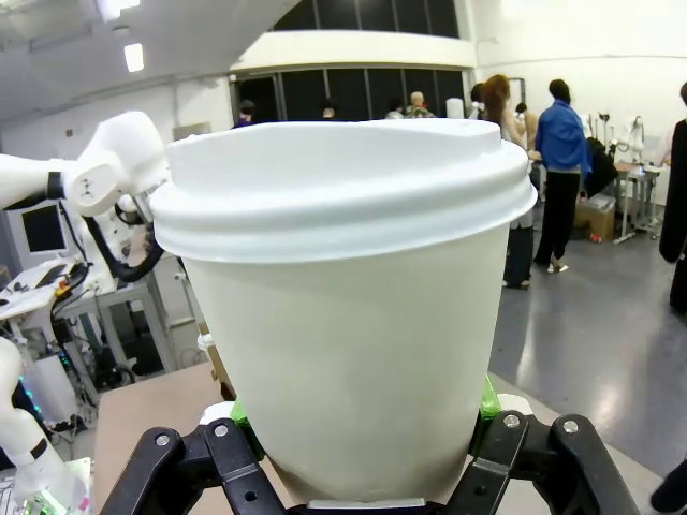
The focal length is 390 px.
Query: Distance between point (86, 73) and point (246, 44) please
A) 2.0 meters
B) 0.7 meters
C) 1.2 meters
D) 3.4 meters
Result: A
Query: depth from camera for point (86, 73)
A) 2.1 meters
B) 3.5 meters
Result: B
Query: How far does the camera sit from point (572, 159)?
A) 5.7 meters
B) 2.7 meters
Result: B
Query: camera to point (300, 67) distance pls
A) 5.7 meters
B) 9.9 meters
Result: A
Query: How far away does point (296, 96) sit from the point where this was shot?
A) 5.8 meters
B) 1.6 meters
C) 3.0 meters
D) 0.8 meters
Result: A
Query: What's the camera's distance to point (355, 113)?
A) 3.0 meters
B) 6.2 meters
Result: B
Query: Camera distance of point (246, 44)?
A) 2.0 meters
B) 9.1 meters
C) 4.2 meters
D) 19.3 meters
Result: C
